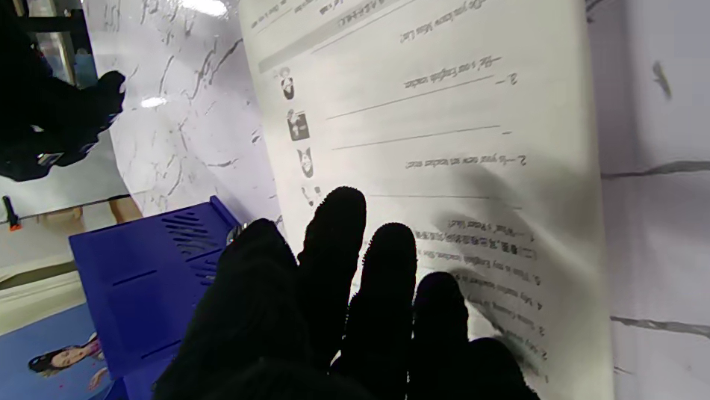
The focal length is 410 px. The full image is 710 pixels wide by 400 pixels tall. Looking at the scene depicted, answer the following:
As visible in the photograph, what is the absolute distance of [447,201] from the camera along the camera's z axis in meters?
0.16

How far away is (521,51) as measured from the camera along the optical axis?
0.12 metres

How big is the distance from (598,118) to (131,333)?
0.952ft

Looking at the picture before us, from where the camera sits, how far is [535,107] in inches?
4.91

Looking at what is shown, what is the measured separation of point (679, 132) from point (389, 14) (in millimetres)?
111

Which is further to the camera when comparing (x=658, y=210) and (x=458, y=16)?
(x=458, y=16)

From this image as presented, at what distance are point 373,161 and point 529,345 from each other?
0.10 m

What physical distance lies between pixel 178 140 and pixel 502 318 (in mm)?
426

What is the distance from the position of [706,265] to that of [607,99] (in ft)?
0.16

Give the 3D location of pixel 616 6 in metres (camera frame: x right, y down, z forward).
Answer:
(0.067, -0.050, 0.102)

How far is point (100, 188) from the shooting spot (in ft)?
6.79

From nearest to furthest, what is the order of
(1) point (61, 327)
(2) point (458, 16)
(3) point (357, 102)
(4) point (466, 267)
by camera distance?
1. (2) point (458, 16)
2. (4) point (466, 267)
3. (3) point (357, 102)
4. (1) point (61, 327)

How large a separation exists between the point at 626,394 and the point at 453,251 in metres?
0.07

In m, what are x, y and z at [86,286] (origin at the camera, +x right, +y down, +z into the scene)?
(-0.198, 0.064, 0.305)

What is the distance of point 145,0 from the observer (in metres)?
0.44

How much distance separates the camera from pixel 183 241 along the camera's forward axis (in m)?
0.35

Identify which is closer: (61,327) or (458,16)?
(458,16)

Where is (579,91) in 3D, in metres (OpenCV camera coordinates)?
(0.064, -0.031, 0.113)

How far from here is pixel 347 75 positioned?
19.7 cm

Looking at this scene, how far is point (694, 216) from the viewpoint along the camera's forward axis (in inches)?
3.93

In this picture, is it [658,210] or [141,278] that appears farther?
[141,278]

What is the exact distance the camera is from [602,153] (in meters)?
0.11

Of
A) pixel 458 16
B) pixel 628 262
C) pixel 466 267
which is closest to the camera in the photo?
pixel 628 262
